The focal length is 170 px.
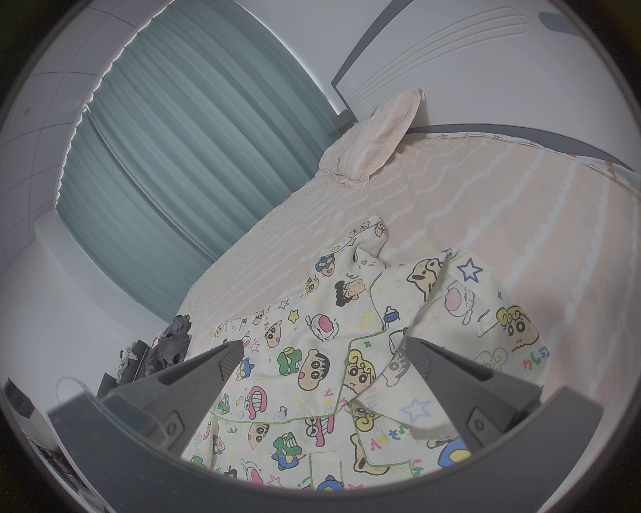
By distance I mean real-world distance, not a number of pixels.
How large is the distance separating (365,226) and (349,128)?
3.791ft

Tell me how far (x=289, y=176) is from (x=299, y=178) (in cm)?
9.3

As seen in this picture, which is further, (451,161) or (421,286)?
(451,161)

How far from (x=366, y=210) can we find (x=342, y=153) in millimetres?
400

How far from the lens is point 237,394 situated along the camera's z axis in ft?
0.78

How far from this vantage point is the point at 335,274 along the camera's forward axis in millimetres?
288

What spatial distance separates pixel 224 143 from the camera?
1119 millimetres

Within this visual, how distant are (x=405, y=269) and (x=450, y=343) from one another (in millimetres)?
91

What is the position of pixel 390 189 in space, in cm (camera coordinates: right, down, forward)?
(17.5, -16.8, 39.4)

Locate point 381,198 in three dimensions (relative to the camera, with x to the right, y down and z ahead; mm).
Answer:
(146, -139, 389)

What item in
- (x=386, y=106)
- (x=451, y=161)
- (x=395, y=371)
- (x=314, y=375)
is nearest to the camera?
(x=395, y=371)

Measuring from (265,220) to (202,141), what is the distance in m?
0.91

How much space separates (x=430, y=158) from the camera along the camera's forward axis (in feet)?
1.21

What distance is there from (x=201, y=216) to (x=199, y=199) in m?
0.16

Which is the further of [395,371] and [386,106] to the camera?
[386,106]

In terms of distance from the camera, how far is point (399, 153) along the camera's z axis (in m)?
0.50

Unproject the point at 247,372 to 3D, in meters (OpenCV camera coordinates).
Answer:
(-0.131, 0.209, 0.263)

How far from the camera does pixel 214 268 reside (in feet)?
3.86

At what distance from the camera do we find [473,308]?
13.2cm

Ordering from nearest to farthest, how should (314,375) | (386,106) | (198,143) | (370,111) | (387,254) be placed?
(314,375)
(387,254)
(386,106)
(370,111)
(198,143)

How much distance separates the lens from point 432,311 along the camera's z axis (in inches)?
6.25

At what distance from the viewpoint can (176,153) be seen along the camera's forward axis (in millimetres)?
1047

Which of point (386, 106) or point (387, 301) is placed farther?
point (386, 106)
